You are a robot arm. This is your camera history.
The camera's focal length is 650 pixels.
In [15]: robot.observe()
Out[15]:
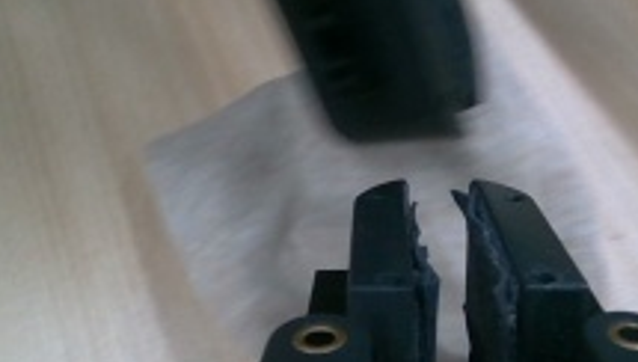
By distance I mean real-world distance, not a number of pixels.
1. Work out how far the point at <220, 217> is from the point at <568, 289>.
That's roughly 10.0 centimetres.
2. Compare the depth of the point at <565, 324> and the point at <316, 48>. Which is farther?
The point at <316, 48> is more distant.
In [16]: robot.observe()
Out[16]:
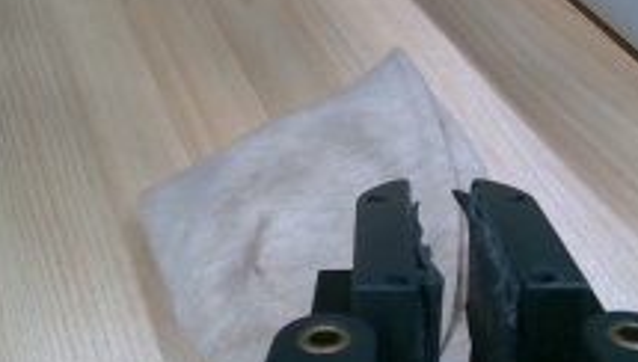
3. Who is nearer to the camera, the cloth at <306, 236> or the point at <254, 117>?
The cloth at <306, 236>, I think.
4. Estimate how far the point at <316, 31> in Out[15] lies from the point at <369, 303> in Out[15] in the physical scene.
Roughly 5.2 centimetres in a straight line.
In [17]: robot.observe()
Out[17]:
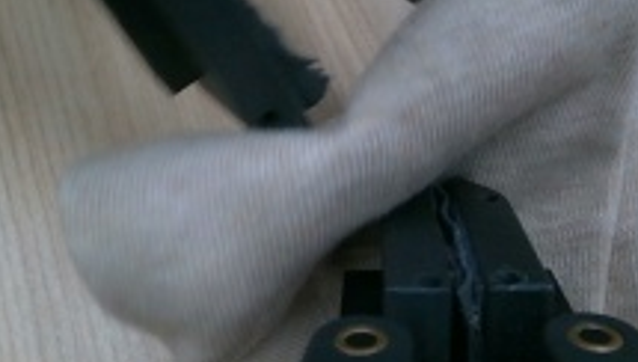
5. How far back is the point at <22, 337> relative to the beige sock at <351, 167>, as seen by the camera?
I'd say 5.1 centimetres.
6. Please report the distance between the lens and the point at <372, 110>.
Its depth is about 6.9 centimetres.
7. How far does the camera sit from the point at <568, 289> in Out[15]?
I'd estimate 6.3 centimetres.
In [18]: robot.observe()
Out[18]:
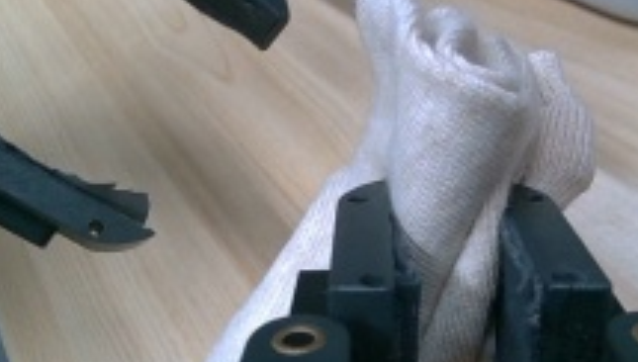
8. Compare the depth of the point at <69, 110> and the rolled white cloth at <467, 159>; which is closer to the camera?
Should be the rolled white cloth at <467, 159>.
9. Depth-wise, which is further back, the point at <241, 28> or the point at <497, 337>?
That's the point at <241, 28>.
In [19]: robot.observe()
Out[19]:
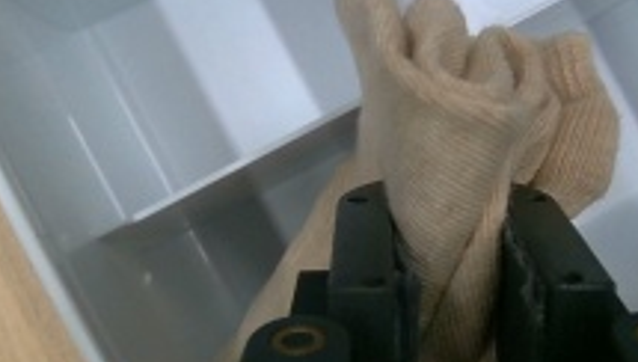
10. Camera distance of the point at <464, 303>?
Looks like 8.7 centimetres.
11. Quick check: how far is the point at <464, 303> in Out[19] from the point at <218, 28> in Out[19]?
They're about 12.1 centimetres apart.
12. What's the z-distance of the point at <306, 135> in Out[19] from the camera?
Its depth is about 11.1 centimetres.
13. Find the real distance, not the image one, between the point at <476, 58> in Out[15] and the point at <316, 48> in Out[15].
They're about 3.2 centimetres apart.
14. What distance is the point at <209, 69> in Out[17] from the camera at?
I'd say 8.5 centimetres.
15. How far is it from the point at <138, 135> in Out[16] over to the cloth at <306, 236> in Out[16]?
About 8.5 centimetres.
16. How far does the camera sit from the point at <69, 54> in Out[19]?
Around 17.3 centimetres.
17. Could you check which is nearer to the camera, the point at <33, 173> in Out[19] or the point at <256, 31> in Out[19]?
The nearer one is the point at <33, 173> in Out[19].
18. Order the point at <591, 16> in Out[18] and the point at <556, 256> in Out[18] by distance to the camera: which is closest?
The point at <556, 256> in Out[18].
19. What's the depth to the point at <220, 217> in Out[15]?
15.1 centimetres or so.
